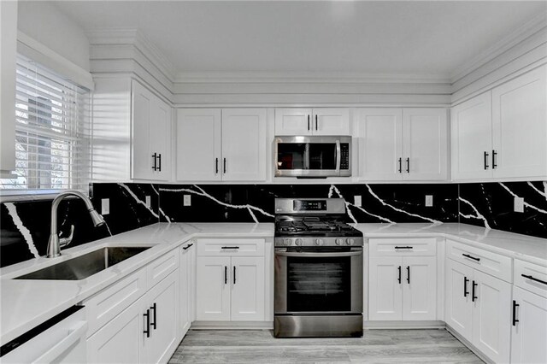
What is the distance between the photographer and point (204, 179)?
3.05 meters

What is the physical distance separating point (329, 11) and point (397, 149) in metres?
1.61

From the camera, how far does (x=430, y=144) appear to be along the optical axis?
303cm

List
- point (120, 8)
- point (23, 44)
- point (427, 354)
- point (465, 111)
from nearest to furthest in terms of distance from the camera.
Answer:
point (23, 44) < point (120, 8) < point (427, 354) < point (465, 111)

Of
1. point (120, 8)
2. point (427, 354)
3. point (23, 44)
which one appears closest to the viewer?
point (23, 44)

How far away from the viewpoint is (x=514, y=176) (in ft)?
7.32

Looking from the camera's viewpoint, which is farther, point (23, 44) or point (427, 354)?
point (427, 354)

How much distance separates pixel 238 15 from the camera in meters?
1.97

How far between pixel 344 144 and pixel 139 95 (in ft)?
6.03

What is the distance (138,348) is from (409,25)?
2632 mm

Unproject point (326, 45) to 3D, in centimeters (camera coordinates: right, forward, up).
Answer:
(42, 238, 107)

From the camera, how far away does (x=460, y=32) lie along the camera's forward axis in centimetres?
216

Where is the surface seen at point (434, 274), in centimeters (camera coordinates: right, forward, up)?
(141, 266, -81)

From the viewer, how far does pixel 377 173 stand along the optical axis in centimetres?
304

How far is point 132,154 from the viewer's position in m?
2.18

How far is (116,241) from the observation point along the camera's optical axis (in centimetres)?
214

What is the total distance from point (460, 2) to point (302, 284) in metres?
2.29

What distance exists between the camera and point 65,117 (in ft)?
6.70

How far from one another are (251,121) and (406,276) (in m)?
2.02

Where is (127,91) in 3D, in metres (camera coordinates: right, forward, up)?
(-1.04, 2.17, 0.65)

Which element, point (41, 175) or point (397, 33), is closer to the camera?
point (41, 175)

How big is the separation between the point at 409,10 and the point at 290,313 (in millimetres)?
2411
